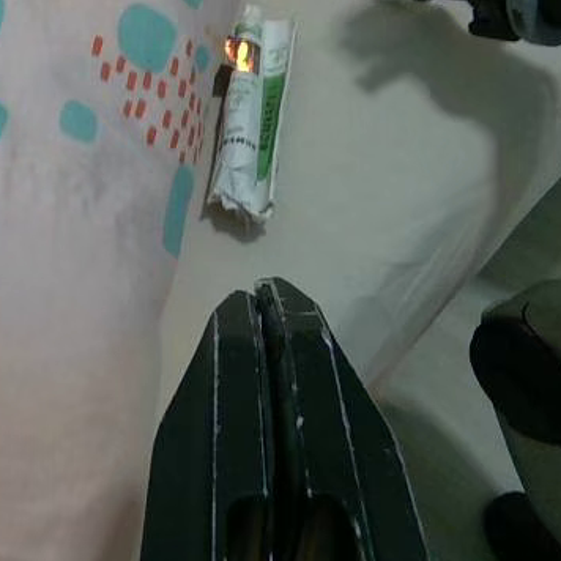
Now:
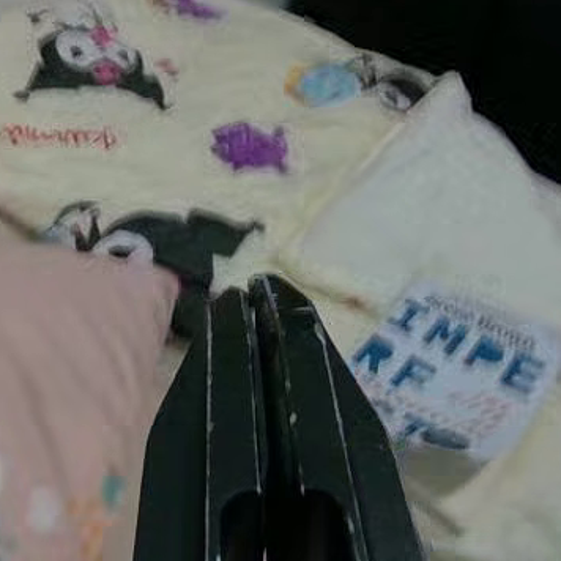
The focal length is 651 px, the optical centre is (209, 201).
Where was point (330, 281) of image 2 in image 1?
out of view
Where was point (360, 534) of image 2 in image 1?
on the gripper
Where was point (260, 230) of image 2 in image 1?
out of view
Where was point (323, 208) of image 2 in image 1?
out of view
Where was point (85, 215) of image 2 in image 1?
out of view
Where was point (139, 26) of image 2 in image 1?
out of view
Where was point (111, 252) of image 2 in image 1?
out of view
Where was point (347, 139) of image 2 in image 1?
out of view
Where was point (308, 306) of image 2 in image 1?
on the gripper
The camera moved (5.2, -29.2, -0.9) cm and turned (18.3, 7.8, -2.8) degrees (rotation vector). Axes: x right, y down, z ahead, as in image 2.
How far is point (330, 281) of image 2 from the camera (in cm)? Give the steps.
In image 1: out of view, so can't triangulate
Estimated depth ≈ 67.8 cm
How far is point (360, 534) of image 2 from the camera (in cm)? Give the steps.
In image 1: it moves with the camera, so can't triangulate
Estimated depth ≈ 6.5 cm
